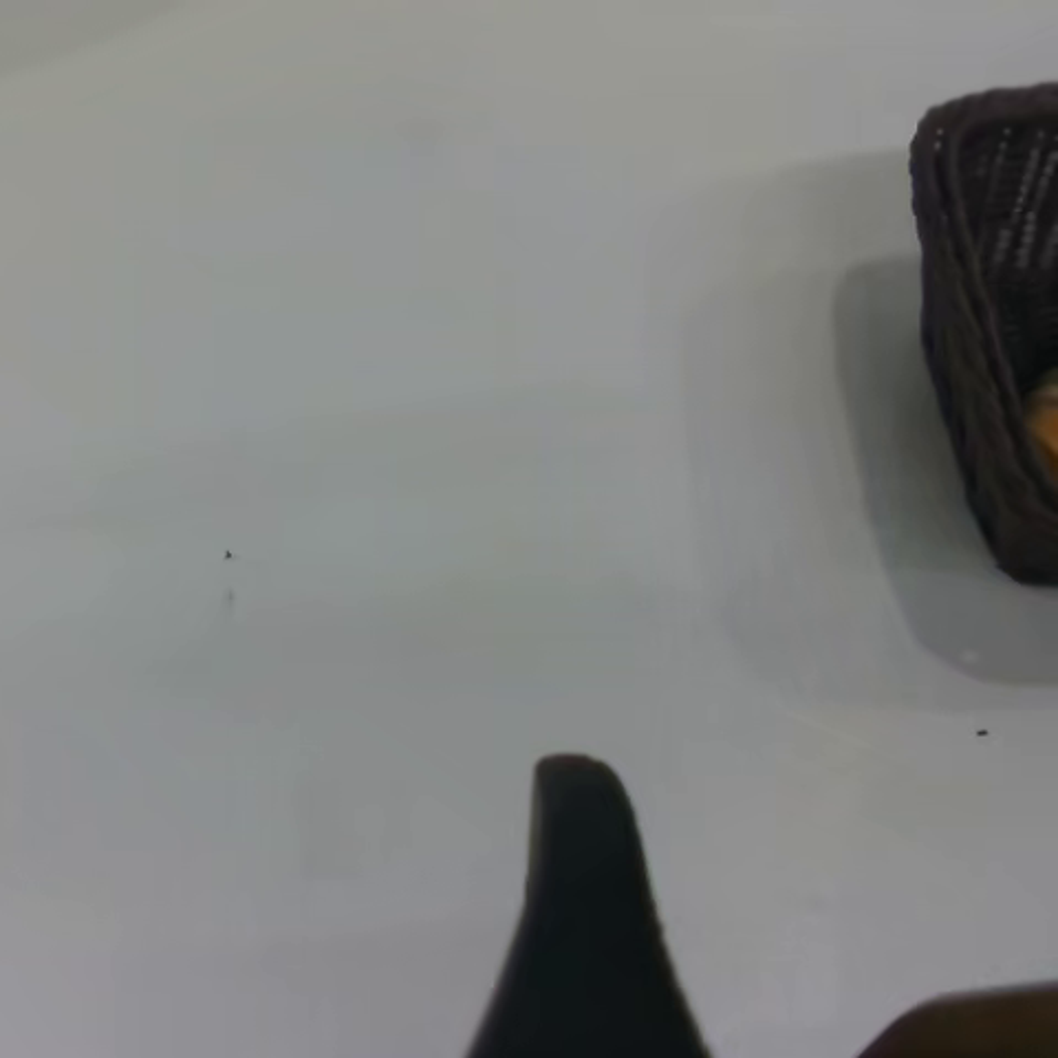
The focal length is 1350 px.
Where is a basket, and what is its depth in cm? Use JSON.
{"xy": [995, 333], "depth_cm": 45.9}
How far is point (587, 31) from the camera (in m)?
0.678
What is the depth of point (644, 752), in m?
0.503
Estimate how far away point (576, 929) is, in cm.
9.4
